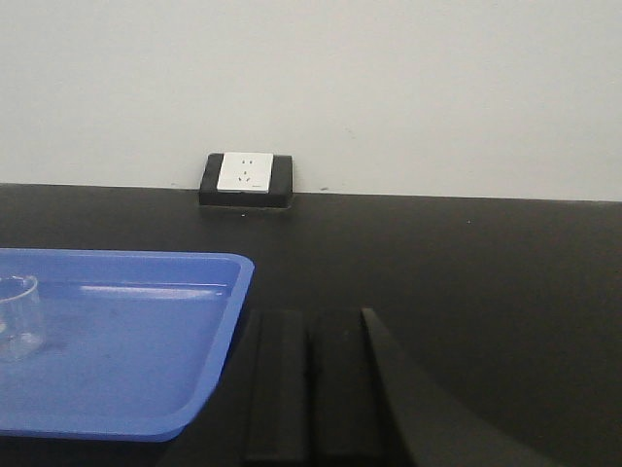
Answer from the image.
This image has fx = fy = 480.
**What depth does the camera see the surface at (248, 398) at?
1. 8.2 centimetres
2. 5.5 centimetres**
1. 8.2 centimetres

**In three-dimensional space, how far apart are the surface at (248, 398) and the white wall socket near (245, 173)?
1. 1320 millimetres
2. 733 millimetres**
2. 733 millimetres

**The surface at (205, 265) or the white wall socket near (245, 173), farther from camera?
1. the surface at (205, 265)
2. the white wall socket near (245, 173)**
2. the white wall socket near (245, 173)

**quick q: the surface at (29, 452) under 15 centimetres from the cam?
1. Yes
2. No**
2. No

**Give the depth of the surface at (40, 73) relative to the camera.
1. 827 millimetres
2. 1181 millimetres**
1. 827 millimetres

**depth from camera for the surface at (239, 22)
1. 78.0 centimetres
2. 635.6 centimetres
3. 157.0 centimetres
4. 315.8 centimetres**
1. 78.0 centimetres

